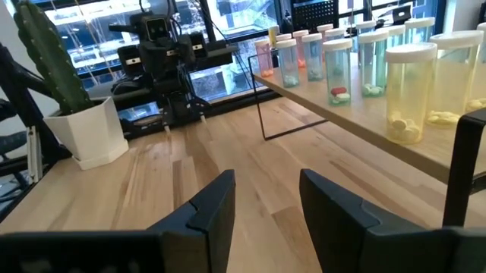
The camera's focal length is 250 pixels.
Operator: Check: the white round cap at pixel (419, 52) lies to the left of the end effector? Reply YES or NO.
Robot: NO
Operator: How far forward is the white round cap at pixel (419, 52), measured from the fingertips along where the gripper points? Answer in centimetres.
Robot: 5.3
